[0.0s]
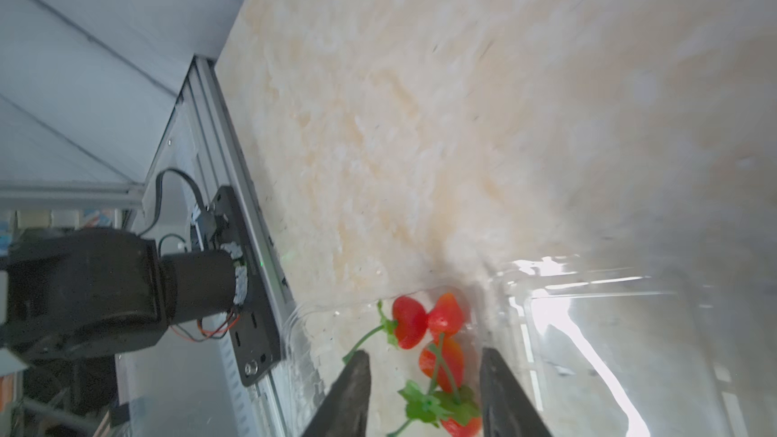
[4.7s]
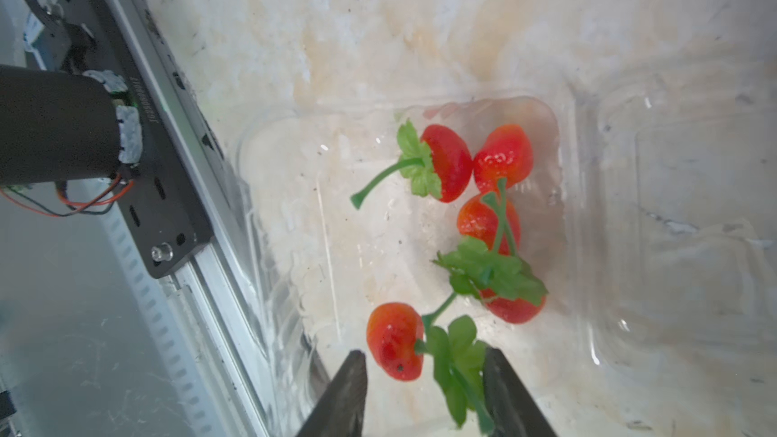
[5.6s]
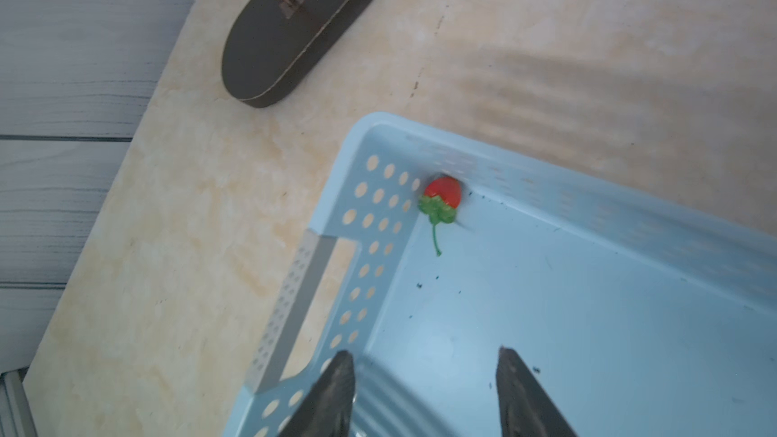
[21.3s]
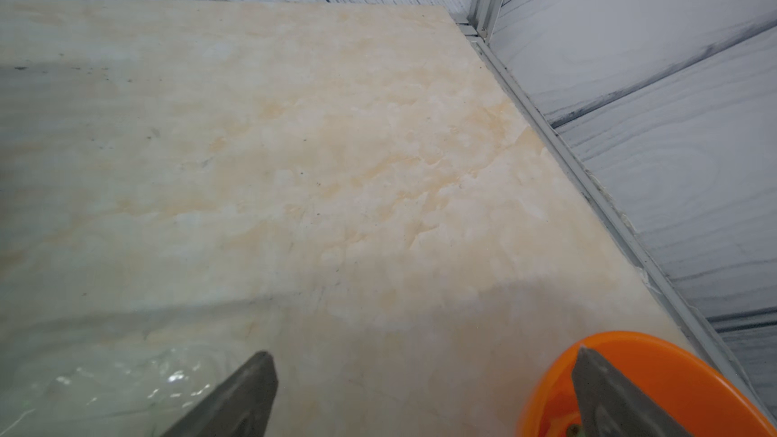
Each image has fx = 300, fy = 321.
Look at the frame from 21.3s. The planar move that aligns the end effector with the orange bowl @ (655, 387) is 9.5 cm right and 4.2 cm down.
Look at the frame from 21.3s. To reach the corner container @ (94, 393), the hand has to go left.
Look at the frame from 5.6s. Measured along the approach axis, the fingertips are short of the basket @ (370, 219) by 7.9 cm.
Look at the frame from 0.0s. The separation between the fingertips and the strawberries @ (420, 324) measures 7.9 cm.
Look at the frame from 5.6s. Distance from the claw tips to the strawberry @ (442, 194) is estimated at 10.9 cm.
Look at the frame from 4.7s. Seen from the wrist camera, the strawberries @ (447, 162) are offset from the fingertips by 0.7 cm right.
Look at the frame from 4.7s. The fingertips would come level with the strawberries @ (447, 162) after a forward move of 4.0 cm.
